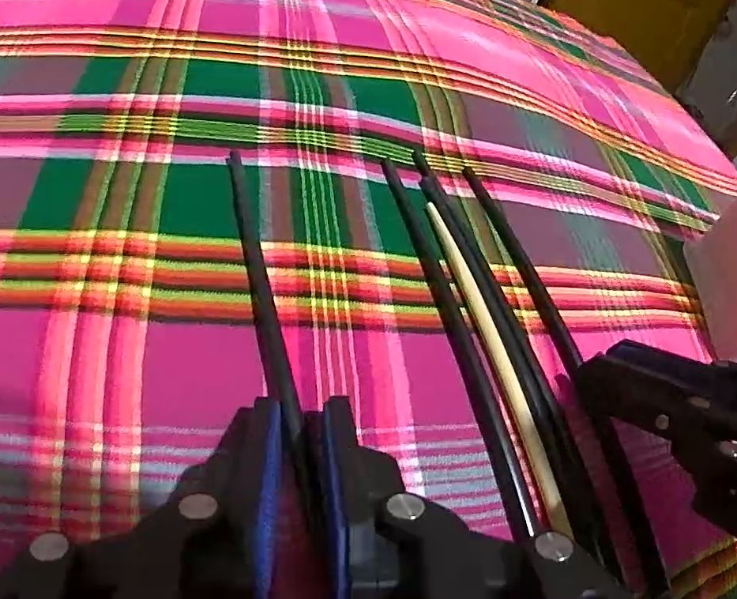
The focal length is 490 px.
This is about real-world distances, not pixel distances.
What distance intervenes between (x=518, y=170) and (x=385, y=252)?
104 millimetres

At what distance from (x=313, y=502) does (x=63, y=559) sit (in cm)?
6.7

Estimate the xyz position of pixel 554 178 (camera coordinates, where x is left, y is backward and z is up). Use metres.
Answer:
(-0.100, -0.239, 0.062)

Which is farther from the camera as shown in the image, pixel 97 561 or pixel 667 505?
pixel 667 505

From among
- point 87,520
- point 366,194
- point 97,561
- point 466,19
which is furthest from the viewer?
point 466,19

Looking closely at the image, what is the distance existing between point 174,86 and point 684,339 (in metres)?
0.269

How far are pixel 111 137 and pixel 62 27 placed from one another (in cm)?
10.6

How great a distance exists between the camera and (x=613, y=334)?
0.190 metres

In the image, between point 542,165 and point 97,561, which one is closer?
point 97,561

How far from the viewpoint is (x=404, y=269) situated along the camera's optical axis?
0.169 m

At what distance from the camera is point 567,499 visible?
13.9 centimetres

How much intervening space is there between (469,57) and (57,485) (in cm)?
31.0

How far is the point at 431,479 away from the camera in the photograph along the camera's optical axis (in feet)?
0.428

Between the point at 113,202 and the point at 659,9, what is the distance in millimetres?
1912

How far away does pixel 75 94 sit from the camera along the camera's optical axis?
0.537ft

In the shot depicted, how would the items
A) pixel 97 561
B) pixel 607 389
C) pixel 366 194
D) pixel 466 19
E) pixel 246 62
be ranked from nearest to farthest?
pixel 97 561 < pixel 607 389 < pixel 366 194 < pixel 246 62 < pixel 466 19

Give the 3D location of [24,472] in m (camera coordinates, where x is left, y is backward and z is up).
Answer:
(0.082, -0.091, -0.044)

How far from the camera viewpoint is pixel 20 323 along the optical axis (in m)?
0.110

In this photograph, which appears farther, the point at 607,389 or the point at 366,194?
the point at 366,194

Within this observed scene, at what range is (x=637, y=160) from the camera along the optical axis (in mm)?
303

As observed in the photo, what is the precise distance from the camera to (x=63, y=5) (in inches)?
7.87

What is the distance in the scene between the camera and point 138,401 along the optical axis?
11.3 cm

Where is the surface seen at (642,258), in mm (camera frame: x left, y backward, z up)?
(-149, -232, 20)
